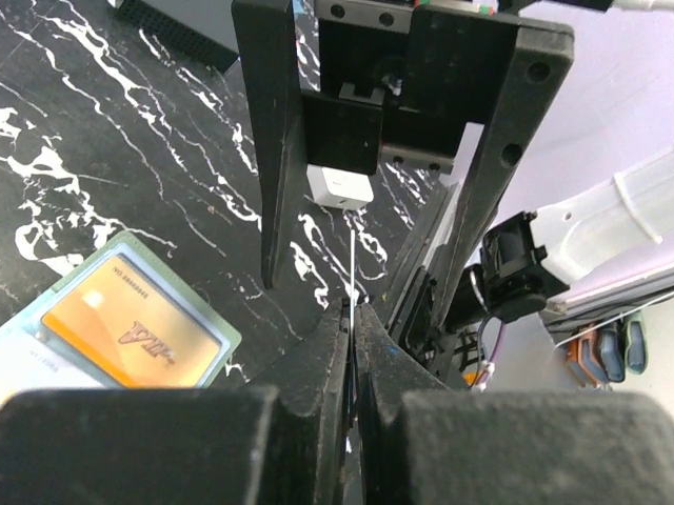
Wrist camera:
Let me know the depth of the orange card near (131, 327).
Close to 26.2 cm.
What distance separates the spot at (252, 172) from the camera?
I'd estimate 40.1 cm.
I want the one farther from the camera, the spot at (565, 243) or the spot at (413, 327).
The spot at (413, 327), I'd say.
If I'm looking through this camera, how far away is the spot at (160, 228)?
Close to 31.4 cm.
